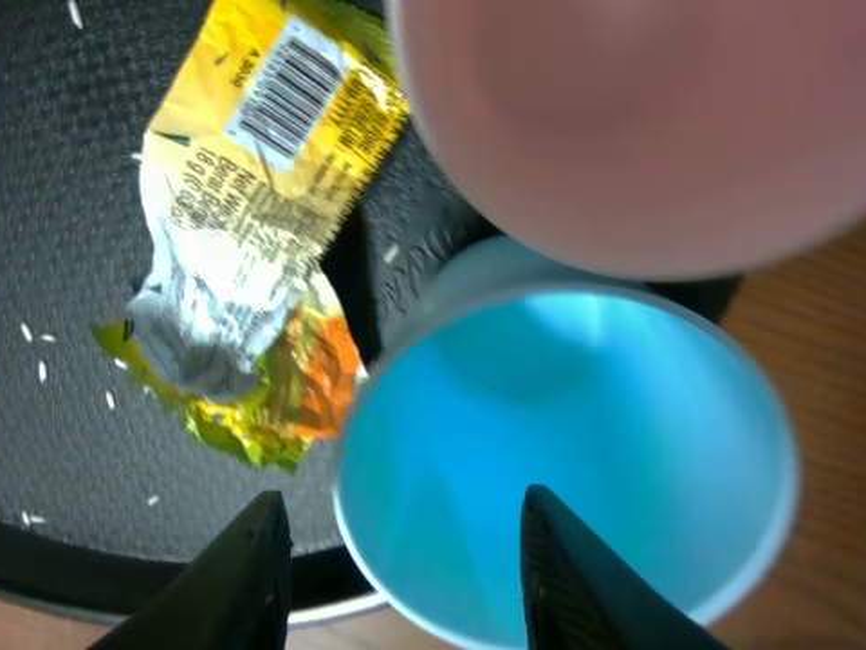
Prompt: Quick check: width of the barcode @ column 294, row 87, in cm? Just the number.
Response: 1.7

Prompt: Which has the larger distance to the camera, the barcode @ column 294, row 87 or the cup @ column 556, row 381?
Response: cup

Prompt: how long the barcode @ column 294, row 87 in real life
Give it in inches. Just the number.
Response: 1.3

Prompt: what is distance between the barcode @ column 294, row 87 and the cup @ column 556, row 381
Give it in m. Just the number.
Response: 0.111

